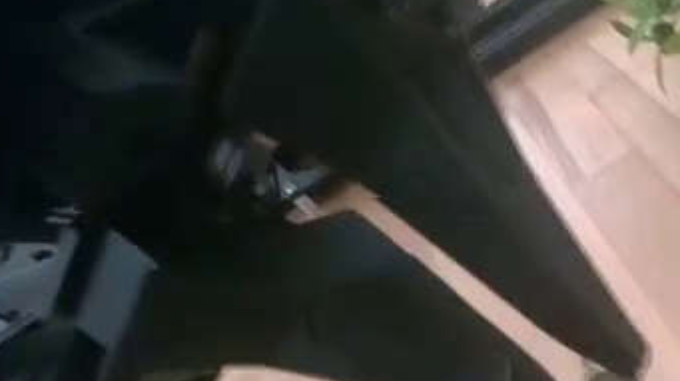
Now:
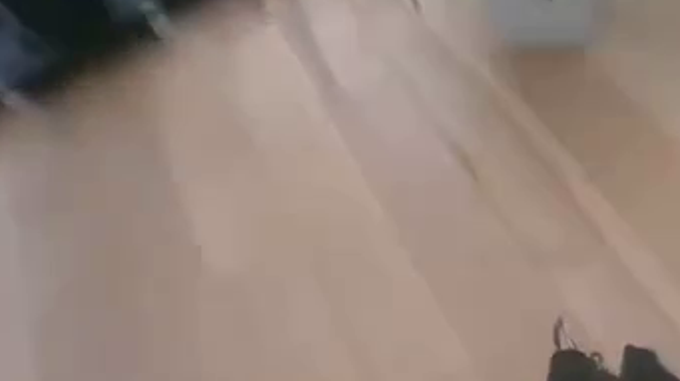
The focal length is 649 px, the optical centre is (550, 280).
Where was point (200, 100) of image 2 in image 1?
hidden
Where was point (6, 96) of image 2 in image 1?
[302, 201]
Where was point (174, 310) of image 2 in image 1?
out of view
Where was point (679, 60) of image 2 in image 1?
out of view
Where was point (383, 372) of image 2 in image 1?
out of view
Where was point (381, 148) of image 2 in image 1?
[631, 227]
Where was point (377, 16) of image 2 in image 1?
[613, 101]
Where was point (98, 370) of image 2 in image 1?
out of view
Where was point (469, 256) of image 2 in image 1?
out of view
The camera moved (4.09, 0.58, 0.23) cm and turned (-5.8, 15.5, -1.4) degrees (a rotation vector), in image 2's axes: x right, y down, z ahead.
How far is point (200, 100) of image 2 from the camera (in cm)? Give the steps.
Same point in image 1: hidden, so can't triangulate
Depth by eye: about 40.7 cm
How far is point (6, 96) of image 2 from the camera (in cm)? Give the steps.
Same point in image 1: (302, 201)
Lens distortion: too large to triangulate
Depth by eye: about 42.4 cm
